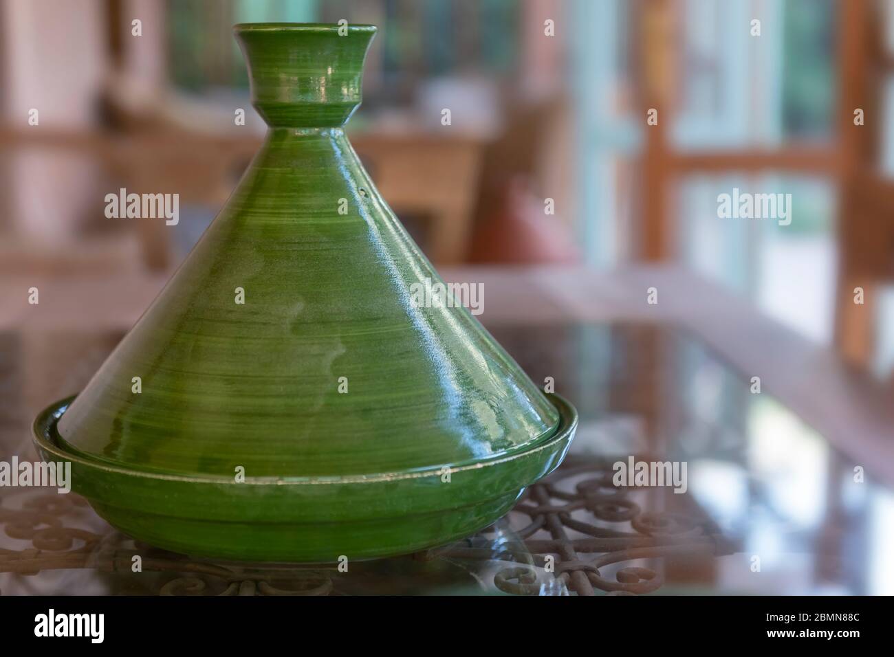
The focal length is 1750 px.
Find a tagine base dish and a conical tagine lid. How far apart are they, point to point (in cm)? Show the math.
Tagine base dish: at (307, 502), depth ~ 88.2 cm
Conical tagine lid: at (304, 317), depth ~ 92.5 cm
Gap across the image ~ 9.3 cm
Depth gap = 92.5 - 88.2 = 4.3 cm
Total distance = sqrt(gap across the image**2 + depth gap**2) = sqrt(9.3**2 + 4.3**2) = 10.2 cm
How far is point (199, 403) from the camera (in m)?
0.910
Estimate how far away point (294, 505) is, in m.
0.882
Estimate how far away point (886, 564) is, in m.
1.002
